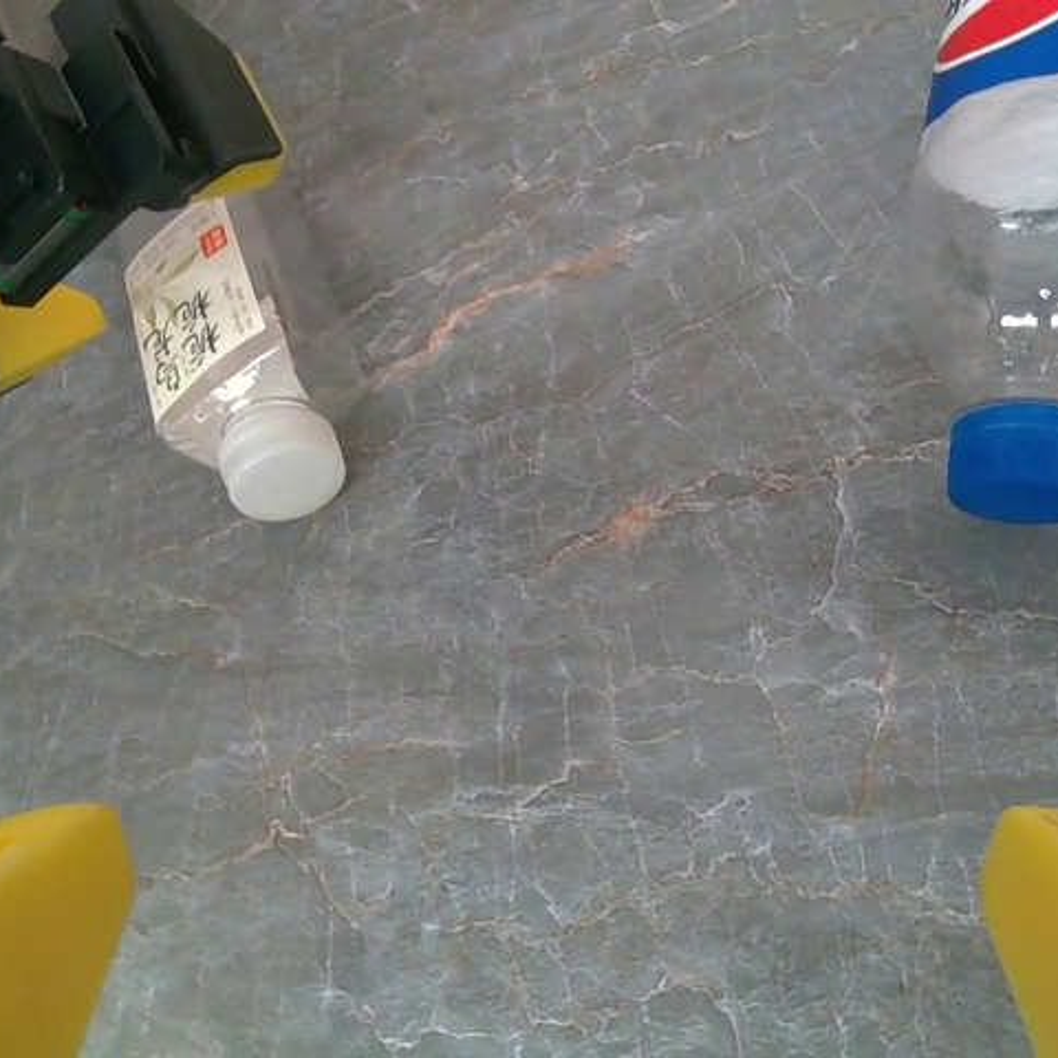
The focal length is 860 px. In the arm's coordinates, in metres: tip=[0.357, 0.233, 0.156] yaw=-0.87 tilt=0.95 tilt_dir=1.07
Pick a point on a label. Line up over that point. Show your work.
Label: at (195, 298)
Spot straight below the gripper: (812, 870)
Offset right in the image: about -0.183 m
Offset up in the image: about 0.192 m
Image right, in the arm's axes = (cos(yaw), sin(yaw)) = (cos(-0.87), sin(-0.87)) = (0.645, -0.764)
Image up, in the arm's axes = (-sin(yaw), cos(yaw)) = (0.764, 0.645)
Move = offset right * image right + offset up * image up = -0.183 * (0.645, -0.764) + 0.192 * (0.764, 0.645) = (0.029, 0.264) m
Goal = tip + move = (0.357, 0.233) + (0.029, 0.264) = (0.386, 0.497) m
Distance to move = sqrt(0.029^2 + 0.264^2) = 0.266 m
Lined up already (within 0.02 m)? 0.266 >= 0.02, so no
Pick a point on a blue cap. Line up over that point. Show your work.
Blue cap: at (1026, 457)
Spot straight below the gripper: (812, 870)
Offset right in the image: about 0.061 m
Offset up in the image: about 0.079 m
Image right, in the arm's axes = (cos(yaw), sin(yaw)) = (cos(-0.87), sin(-0.87)) = (0.645, -0.764)
Image up, in the arm's axes = (-sin(yaw), cos(yaw)) = (0.764, 0.645)
Move = offset right * image right + offset up * image up = 0.061 * (0.645, -0.764) + 0.079 * (0.764, 0.645) = (0.100, 0.004) m
Goal = tip + move = (0.357, 0.233) + (0.100, 0.004) = (0.457, 0.237) m
Distance to move = sqrt(0.100^2 + 0.004^2) = 0.100 m
Lined up already (within 0.02 m)? 0.100 >= 0.02, so no
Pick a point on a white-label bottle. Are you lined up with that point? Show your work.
White-label bottle: at (252, 375)
Spot straight below the gripper: (812, 870)
Offset right in the image: about -0.157 m
Offset up in the image: about 0.156 m
Image right, in the arm's axes = (cos(yaw), sin(yaw)) = (cos(-0.87), sin(-0.87)) = (0.645, -0.764)
Image up, in the arm's axes = (-sin(yaw), cos(yaw)) = (0.764, 0.645)
Move = offset right * image right + offset up * image up = -0.157 * (0.645, -0.764) + 0.156 * (0.764, 0.645) = (0.018, 0.221) m
Goal = tip + move = (0.357, 0.233) + (0.018, 0.221) = (0.375, 0.454) m
Distance to move = sqrt(0.018^2 + 0.221^2) = 0.222 m
Lined up (within 0.02 m)? 0.222 >= 0.02, so no
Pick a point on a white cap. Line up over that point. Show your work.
White cap: at (283, 457)
Spot straight below the gripper: (812, 870)
Offset right in the image: about -0.147 m
Offset up in the image: about 0.127 m
Image right, in the arm's axes = (cos(yaw), sin(yaw)) = (cos(-0.87), sin(-0.87)) = (0.645, -0.764)
Image up, in the arm's axes = (-sin(yaw), cos(yaw)) = (0.764, 0.645)
Move = offset right * image right + offset up * image up = -0.147 * (0.645, -0.764) + 0.127 * (0.764, 0.645) = (0.002, 0.194) m
Goal = tip + move = (0.357, 0.233) + (0.002, 0.194) = (0.359, 0.427) m
Distance to move = sqrt(0.002^2 + 0.194^2) = 0.194 m
Lined up already (within 0.02 m)? 0.194 >= 0.02, so no
